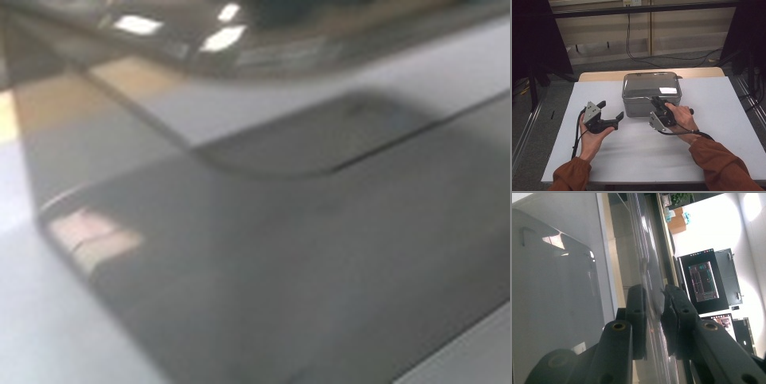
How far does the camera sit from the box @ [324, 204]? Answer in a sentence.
The camera depth at the box @ [324, 204] is 6.4 inches.
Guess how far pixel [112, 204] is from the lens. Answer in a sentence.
From the look of it, pixel [112, 204] is 8.3 inches from the camera.
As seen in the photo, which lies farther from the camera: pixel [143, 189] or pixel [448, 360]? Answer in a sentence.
Seen from the camera, of pixel [143, 189] and pixel [448, 360] the further one is pixel [448, 360].
